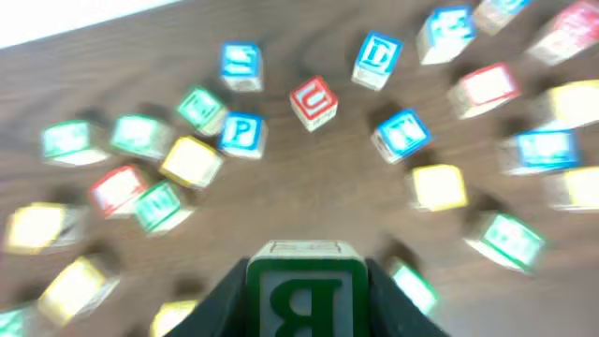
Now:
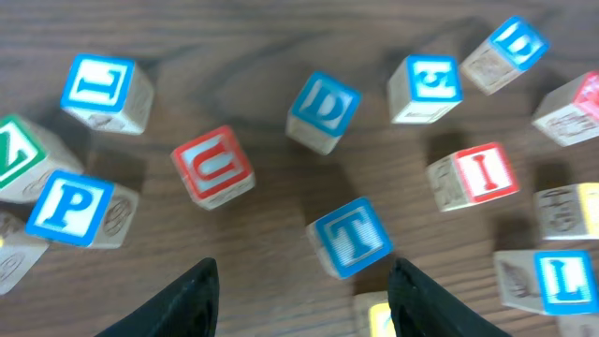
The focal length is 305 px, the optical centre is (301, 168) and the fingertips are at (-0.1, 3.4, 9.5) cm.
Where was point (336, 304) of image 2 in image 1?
[394, 183]
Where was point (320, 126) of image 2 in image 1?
[375, 70]
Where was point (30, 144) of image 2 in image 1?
[214, 100]
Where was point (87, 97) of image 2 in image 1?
[237, 70]
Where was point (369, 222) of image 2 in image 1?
[415, 123]
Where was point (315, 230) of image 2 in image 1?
[378, 133]
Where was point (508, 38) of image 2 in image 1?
out of view
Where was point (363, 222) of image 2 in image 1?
[411, 123]
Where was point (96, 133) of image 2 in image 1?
[236, 93]
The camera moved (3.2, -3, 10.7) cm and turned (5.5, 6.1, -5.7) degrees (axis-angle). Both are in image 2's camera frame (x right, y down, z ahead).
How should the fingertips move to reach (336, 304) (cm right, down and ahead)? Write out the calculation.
In image 1: (394, 183)
Lens distortion: small
With the camera's turn undone = (394, 183) rotated by (-5.5, -6.1, 5.7) degrees = (357, 219)
Shift in y = 219 - 304 = -85 px
Pixels from centre = 219 - 168 = 51 px
Depth = (focal length * move down - pixels from centre * move ahead) / shift = (305 * (-3) - 51 * 10.7) / (-85) = (-915 - 545.7) / (-85) = -1460.7 / (-85) = 17.2 cm
Right of the camera = (x - centre x) * depth / focal length = (336 - 301) * 17.2 / 305 = 2.0 cm
Down from the camera = (y - centre y) * depth / focal length = (304 - 168) * 17.2 / 305 = 7.7 cm
Offset = (right, down, depth) - fingertips = (2.0, 7.7, 17.2) - (-0.1, 3.4, 9.5) = (2.1, 4.3, 7.7) cm
Between the fingers? no
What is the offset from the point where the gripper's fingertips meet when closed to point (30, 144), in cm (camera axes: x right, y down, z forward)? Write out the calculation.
In image 1: (214, 100)
Lens distortion: small
With the camera's turn undone = (214, 100) rotated by (-5.5, -6.1, 5.7) degrees = (186, 118)
Shift in x = 186 - 30 = 156 px
Pixels from centre = 186 - 301 = -115 px
Depth = (focal length * move right - pixels from centre * move ahead) / shift = (305 * 3.2 - (-115) * 10.7) / 156 = (976 - (-1230.5)) / 156 = 2206.5 / 156 = 14.1 cm
Right of the camera ≈ -12.7 cm
Down from the camera ≈ -1.1 cm
Offset = (right, down, depth) - fingertips = (-12.7, -1.1, 14.1) - (-0.1, 3.4, 9.5) = (-12.6, -4.5, 4.6) cm
Between the fingers? no
